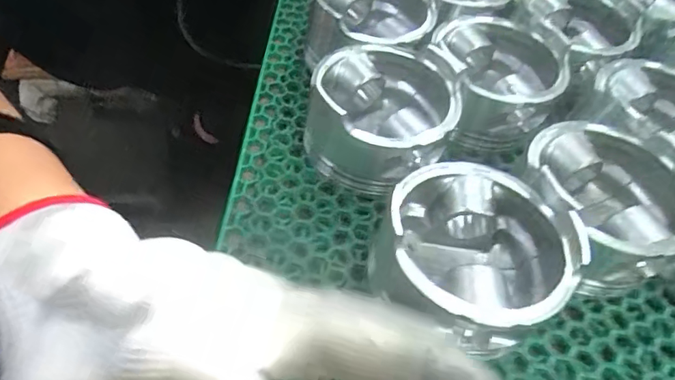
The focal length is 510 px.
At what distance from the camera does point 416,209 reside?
0.258 m

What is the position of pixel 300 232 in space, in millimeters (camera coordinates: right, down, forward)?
(-20, 22, 266)

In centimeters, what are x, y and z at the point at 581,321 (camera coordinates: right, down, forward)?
(11.5, 6.2, 26.2)

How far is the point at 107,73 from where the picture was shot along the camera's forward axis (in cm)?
73.6

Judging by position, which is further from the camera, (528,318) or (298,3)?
(298,3)

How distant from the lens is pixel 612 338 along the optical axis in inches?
10.19

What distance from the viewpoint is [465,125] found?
304 millimetres

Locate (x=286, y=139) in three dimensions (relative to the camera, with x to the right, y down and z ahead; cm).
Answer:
(-3.0, -3.0, 30.0)

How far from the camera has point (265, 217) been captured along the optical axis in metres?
0.267

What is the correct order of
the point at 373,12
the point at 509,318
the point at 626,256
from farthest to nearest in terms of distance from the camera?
the point at 373,12
the point at 626,256
the point at 509,318

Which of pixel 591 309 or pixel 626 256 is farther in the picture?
pixel 591 309

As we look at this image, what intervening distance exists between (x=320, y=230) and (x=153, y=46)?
0.526m

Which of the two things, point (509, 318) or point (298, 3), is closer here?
point (509, 318)

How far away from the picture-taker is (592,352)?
253 mm

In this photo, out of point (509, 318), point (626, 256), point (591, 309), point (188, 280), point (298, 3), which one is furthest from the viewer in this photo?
point (298, 3)

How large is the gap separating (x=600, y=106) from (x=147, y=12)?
20.90 inches

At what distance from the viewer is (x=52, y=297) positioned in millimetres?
159

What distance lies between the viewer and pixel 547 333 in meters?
0.254

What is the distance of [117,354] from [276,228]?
0.127 meters

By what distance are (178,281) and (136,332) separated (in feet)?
0.125

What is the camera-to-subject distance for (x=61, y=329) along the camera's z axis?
0.493 ft

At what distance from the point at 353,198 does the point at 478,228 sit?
66mm

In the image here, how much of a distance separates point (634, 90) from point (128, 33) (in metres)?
0.597
